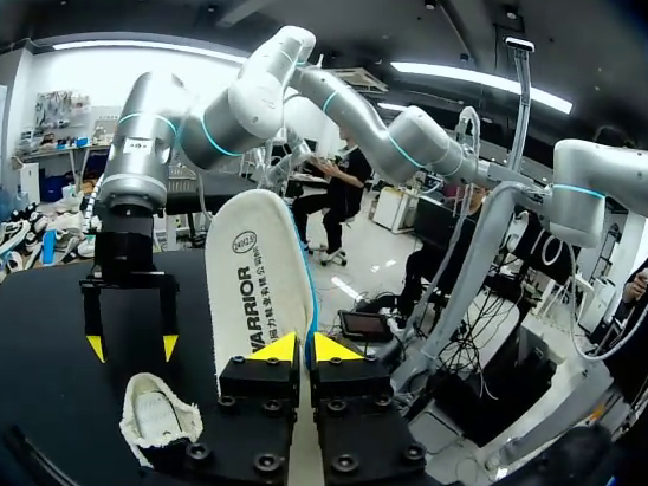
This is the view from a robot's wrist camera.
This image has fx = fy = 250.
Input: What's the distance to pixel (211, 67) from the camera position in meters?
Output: About 3.44m.
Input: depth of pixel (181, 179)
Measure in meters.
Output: About 1.08m.
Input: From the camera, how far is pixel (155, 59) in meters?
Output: About 2.57m.
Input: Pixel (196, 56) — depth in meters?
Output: About 3.08m.
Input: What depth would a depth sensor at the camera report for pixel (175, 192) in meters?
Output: About 1.06m.
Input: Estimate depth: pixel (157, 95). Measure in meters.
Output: About 0.24m.
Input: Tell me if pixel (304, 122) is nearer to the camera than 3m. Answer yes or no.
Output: No.
